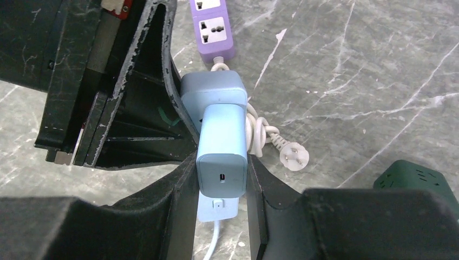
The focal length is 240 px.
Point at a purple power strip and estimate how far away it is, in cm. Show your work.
Position in the image: (209, 12)
Edge pixels: (195, 32), (230, 26)
Apparent span = √((230 - 195)² + (32 - 26)²) = 36 px
Real span ≈ 4.8 cm
Depth = focal length · real span / apparent span = 240 · 4.8 / 36 = 32.0 cm
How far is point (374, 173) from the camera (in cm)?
31.4
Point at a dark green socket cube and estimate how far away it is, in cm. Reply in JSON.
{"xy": [407, 175], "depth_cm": 25.7}
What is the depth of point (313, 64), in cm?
33.5
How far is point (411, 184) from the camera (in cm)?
24.8
